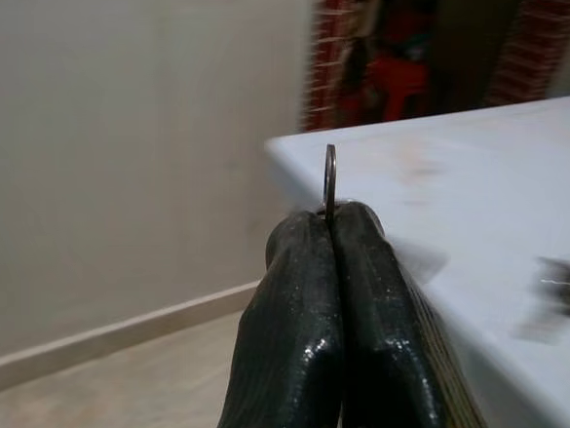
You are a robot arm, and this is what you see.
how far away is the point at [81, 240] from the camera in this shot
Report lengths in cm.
79.7 centimetres
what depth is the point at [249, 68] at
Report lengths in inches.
30.4 inches
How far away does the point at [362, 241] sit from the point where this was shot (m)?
0.076 metres
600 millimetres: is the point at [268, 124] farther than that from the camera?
yes
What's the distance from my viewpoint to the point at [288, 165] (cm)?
36.9 centimetres
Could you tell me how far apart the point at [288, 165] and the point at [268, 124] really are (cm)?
48.9 centimetres
